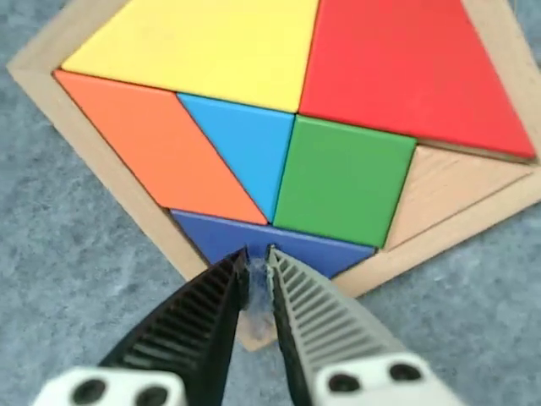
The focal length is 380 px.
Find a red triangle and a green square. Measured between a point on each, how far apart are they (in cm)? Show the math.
Red triangle: at (406, 68), depth ~ 10.2 cm
Green square: at (342, 183), depth ~ 11.5 cm
Difference across the image ~ 3.3 cm
Depth difference = 11.5 - 10.2 = 1.3 cm
Distance = sqrt(difference across the image**2 + depth difference**2) = sqrt(3.3**2 + 1.3**2) = 3.5 cm
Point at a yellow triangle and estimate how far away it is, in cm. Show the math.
Pixel: (203, 50)
Opposite edges: (110, 20), (307, 57)
Span in the image = sqrt((307 - 110)**2 + (57 - 20)**2) = 200 px
Real span ~ 5.4 cm
Distance from the camera = focal length * real span / span in the image = 380 * 5.4 / 200 = 10.3 cm
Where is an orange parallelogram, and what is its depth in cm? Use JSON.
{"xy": [161, 153], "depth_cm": 11.6}
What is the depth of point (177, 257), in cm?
12.7
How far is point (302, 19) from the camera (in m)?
0.100
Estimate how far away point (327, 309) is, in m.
0.096
